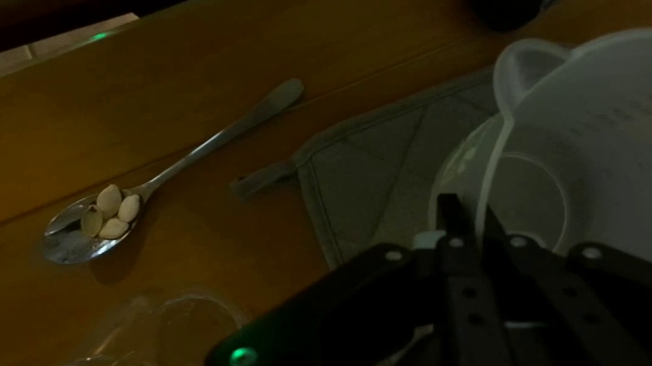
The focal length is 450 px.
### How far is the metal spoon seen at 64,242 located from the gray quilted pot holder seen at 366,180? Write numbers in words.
Eighteen centimetres

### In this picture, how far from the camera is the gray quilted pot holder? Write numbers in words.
Twenty-eight centimetres

